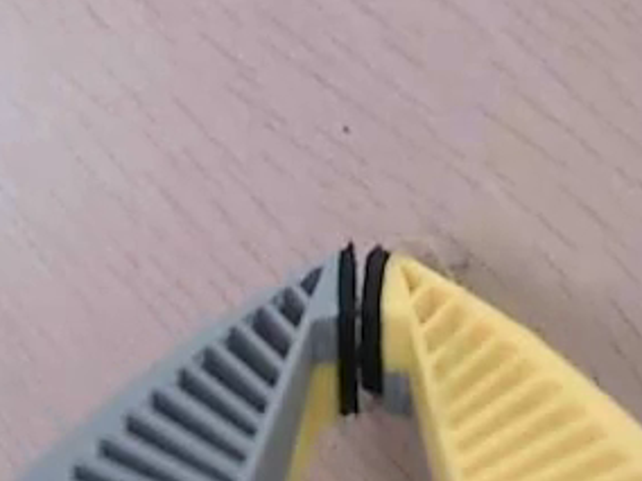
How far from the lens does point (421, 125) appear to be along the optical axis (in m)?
0.135

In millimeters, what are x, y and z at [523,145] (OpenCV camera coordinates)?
(27, -12, 133)

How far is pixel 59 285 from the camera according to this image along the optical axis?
0.141 metres

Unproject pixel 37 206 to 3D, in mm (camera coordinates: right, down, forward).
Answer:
(-37, -5, 140)

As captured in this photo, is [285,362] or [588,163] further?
[588,163]

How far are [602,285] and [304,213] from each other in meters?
0.040

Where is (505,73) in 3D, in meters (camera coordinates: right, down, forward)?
(0.024, -0.022, 0.133)

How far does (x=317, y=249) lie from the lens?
0.449 feet

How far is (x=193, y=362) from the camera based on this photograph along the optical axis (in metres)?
0.107

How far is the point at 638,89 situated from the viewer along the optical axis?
131mm

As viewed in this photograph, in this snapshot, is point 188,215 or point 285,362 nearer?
point 285,362

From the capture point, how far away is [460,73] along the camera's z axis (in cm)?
13.4

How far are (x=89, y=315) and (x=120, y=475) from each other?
0.051 meters

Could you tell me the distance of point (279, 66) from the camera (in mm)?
136

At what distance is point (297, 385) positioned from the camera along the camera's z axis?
108mm

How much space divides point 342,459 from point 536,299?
3.3 centimetres

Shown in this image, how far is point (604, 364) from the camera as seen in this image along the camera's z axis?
0.134 meters

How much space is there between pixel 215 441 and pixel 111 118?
56 mm

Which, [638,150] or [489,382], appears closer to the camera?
[489,382]

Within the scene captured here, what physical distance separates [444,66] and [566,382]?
0.162 ft
